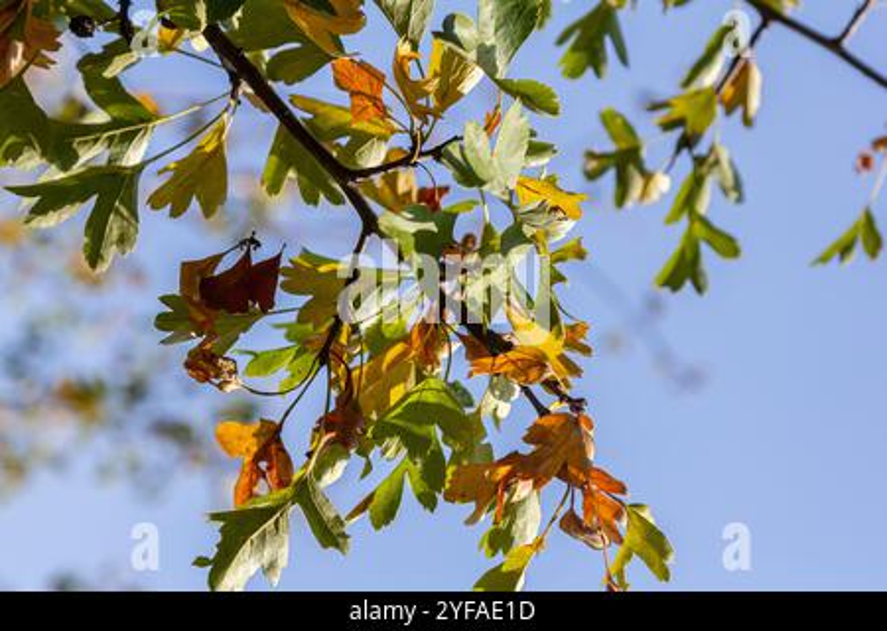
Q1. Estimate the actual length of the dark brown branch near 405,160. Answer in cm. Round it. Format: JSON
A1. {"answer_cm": 4}

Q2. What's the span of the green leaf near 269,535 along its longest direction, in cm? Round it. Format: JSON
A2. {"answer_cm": 5}

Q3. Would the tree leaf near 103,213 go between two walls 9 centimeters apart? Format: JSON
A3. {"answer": true}

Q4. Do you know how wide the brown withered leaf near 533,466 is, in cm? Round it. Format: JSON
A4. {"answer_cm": 5}

